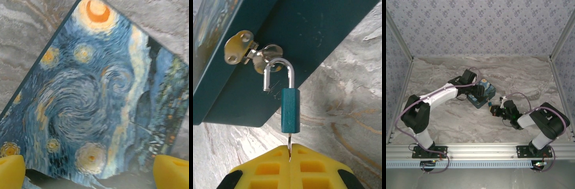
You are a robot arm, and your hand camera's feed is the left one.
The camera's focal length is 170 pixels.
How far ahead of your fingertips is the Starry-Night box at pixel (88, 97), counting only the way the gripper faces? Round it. 0.04 m
